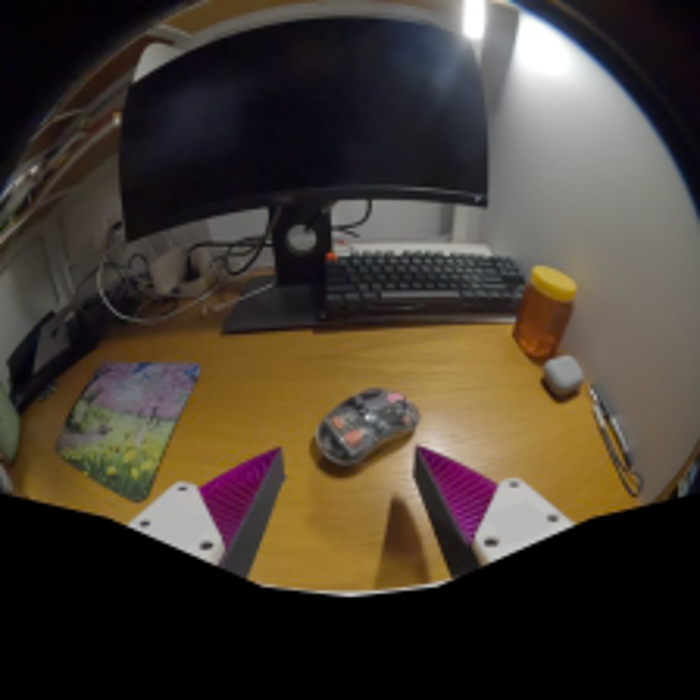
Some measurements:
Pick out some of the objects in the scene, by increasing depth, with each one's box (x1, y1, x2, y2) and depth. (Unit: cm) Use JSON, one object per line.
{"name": "transparent computer mouse", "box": [316, 388, 419, 466], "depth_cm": 23.0}
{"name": "orange bottle", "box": [512, 266, 578, 359], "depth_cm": 28.0}
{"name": "black keyboard", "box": [322, 250, 525, 325], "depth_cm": 38.4}

